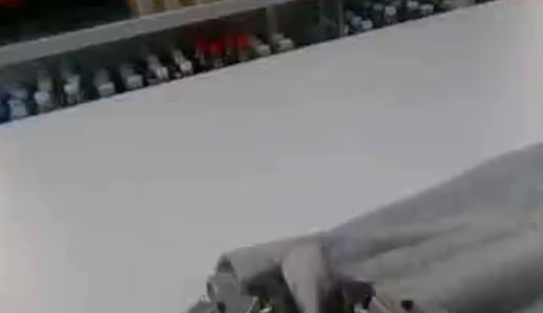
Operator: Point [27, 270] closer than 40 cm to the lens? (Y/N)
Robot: Y
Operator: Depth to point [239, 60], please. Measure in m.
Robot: 1.372 m
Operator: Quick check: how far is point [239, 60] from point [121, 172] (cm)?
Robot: 102.2 cm
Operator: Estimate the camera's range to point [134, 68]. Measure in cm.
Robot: 140.8 cm
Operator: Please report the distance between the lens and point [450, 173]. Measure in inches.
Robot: 12.8 in
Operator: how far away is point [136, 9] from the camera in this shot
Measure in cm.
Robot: 124.2 cm
